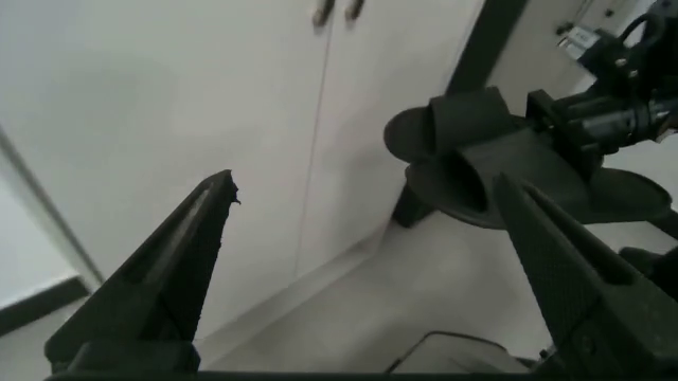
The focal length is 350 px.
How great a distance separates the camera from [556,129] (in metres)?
0.228

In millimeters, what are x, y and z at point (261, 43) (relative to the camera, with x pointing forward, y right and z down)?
(199, -43, -88)

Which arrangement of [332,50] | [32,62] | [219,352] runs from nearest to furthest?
[32,62] < [332,50] < [219,352]

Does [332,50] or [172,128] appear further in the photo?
[332,50]

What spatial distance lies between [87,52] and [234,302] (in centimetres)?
27.8

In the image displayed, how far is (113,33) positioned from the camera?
0.471ft

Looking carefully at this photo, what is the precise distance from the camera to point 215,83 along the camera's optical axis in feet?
0.631

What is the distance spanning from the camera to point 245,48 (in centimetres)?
19.3

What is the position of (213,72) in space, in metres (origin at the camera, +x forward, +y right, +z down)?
(0.187, -0.067, -0.067)

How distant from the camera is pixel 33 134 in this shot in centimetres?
14.3

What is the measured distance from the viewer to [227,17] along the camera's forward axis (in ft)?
0.575

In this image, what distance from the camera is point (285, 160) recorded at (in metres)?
0.277

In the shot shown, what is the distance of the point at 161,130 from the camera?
18.5 centimetres

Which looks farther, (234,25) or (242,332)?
(242,332)

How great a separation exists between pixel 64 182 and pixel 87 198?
0.049ft

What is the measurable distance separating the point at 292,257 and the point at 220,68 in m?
0.249

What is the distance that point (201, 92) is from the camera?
0.621ft

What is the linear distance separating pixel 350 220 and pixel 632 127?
0.295m

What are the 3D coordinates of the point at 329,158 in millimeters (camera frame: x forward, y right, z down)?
(323, -6, -35)

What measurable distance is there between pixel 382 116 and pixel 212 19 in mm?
208

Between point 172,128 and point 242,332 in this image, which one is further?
point 242,332

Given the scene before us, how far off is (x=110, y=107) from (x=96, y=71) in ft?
0.057

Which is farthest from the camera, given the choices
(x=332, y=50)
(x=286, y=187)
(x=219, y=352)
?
(x=219, y=352)
